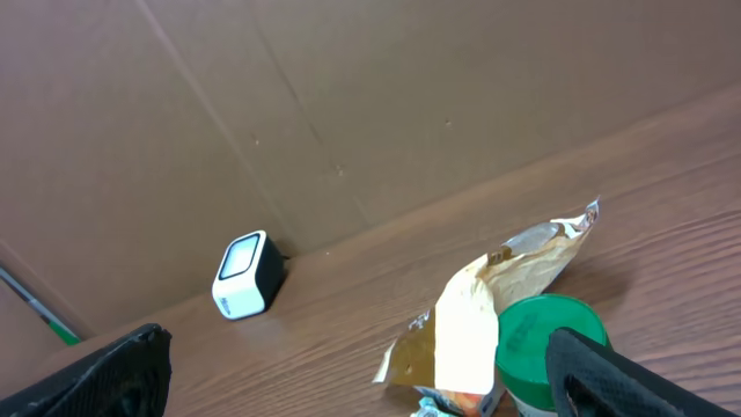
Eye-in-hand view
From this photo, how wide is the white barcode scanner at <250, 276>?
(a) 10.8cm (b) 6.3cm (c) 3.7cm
(a) 10.8cm
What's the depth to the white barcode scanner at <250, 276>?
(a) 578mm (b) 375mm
(a) 578mm
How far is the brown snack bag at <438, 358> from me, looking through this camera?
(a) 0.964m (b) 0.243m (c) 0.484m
(b) 0.243m
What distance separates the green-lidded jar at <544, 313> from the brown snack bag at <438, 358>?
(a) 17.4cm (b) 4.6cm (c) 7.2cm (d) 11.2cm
(c) 7.2cm
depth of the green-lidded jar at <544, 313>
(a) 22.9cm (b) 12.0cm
(a) 22.9cm
